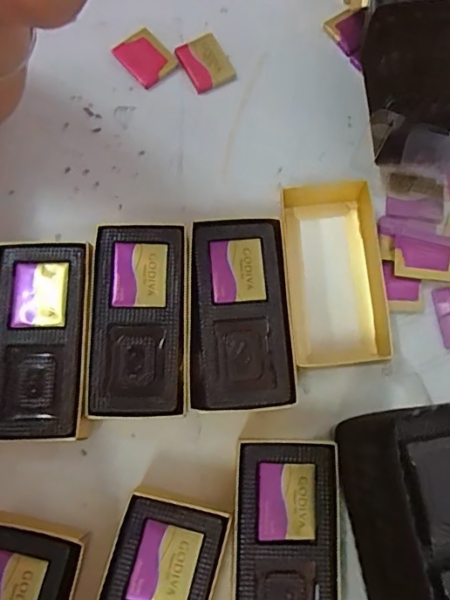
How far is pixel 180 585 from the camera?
26.2 cm

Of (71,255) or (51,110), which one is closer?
(71,255)

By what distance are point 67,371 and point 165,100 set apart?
8.11 inches

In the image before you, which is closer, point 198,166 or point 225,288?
point 225,288

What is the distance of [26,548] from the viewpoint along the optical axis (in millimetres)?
262

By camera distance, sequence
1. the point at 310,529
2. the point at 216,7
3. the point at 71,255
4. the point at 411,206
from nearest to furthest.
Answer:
the point at 310,529, the point at 71,255, the point at 411,206, the point at 216,7

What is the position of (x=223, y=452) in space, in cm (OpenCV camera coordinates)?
(-0.1, 9.2, 30.4)

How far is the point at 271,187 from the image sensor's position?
1.140 ft

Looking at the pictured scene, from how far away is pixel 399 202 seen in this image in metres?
0.342

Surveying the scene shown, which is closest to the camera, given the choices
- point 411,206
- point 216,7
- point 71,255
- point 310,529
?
point 310,529

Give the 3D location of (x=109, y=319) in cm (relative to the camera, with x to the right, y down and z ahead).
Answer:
(-6.7, 1.1, 29.5)

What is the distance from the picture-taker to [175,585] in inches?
10.31

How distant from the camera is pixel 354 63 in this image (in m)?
0.375

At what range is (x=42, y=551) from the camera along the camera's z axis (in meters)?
0.262

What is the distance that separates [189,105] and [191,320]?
169 millimetres

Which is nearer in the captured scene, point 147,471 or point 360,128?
point 147,471

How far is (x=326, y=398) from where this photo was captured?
12.53 inches

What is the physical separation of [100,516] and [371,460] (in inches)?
6.50

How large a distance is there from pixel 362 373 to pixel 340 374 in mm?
15

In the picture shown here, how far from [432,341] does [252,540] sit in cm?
16.9

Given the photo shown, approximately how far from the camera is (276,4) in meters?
0.393

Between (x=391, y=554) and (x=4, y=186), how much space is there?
31.9cm

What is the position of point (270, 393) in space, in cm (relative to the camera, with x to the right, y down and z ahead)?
(2.6, 5.4, 28.6)
